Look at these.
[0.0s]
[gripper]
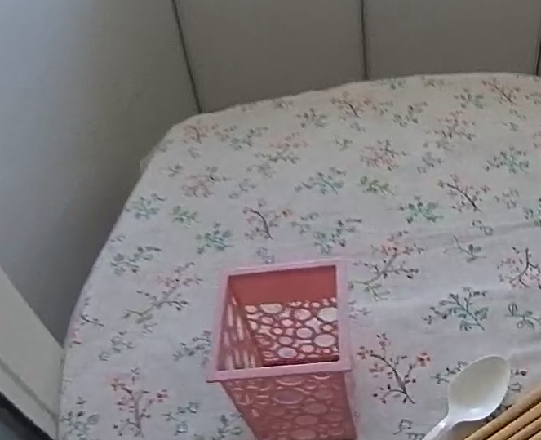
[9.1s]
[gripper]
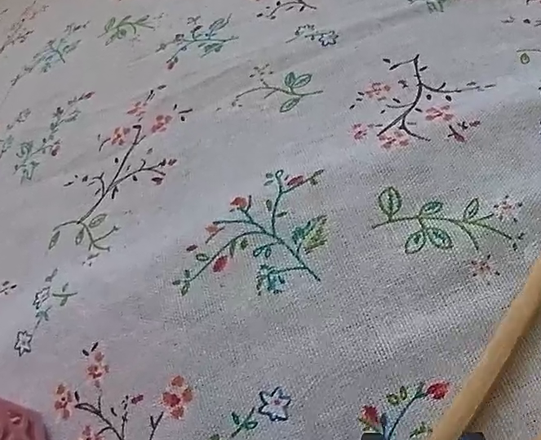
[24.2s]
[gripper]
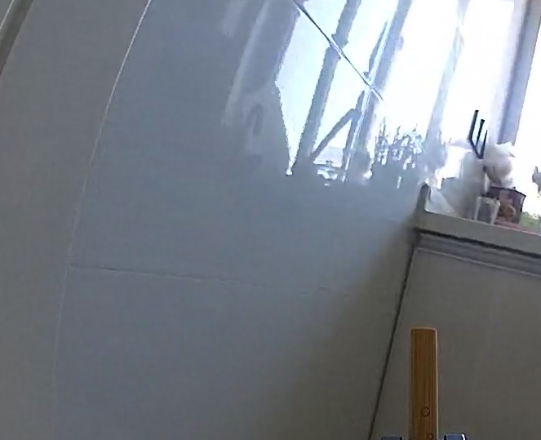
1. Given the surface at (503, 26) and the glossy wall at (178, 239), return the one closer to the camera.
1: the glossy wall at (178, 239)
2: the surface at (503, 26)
1
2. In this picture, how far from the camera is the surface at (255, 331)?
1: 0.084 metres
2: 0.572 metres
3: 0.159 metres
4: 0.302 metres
2
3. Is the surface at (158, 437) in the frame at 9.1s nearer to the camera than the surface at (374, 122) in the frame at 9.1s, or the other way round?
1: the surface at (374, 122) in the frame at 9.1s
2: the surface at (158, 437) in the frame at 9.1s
2
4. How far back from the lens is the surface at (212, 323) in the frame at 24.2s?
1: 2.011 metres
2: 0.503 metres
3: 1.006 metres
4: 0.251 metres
2
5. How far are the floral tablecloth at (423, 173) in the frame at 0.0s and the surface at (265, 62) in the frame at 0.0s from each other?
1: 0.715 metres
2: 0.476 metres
1
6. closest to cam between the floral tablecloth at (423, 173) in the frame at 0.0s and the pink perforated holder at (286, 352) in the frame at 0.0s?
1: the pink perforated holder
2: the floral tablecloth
1
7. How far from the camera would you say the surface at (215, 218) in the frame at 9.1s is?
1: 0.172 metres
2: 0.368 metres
1
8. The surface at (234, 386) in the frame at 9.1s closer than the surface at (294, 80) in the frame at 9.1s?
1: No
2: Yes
2
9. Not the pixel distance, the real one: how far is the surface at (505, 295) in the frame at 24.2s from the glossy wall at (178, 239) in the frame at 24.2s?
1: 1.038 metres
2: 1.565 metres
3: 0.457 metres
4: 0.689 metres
4
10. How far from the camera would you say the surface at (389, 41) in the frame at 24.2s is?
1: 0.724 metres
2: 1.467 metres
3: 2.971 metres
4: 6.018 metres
1
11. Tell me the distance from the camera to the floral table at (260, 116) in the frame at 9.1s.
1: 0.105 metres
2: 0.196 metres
2
